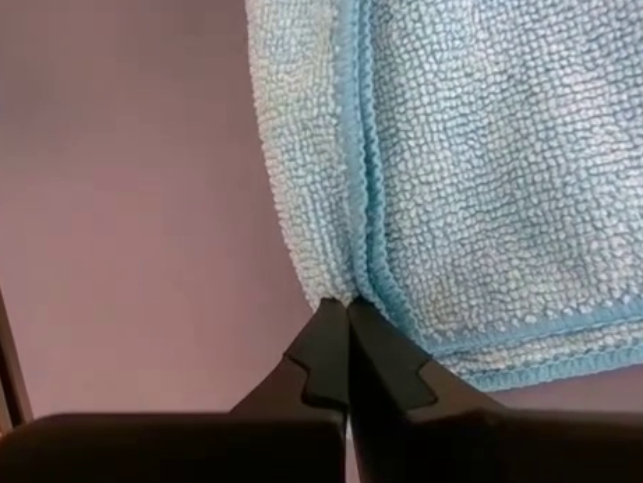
1. depth from camera for point (29, 385)
16.8 cm
2. How far back from the lens is point (324, 16)?
11.7 cm
3. How far off is point (572, 155) from whoever took this picture?
11.3 cm
4. What is the distance between the camera and point (253, 157)?
14.7 cm
5. how far is it point (29, 385) to point (126, 360)
4.8 cm
6. Give me the depth of point (142, 36).
16.7 cm
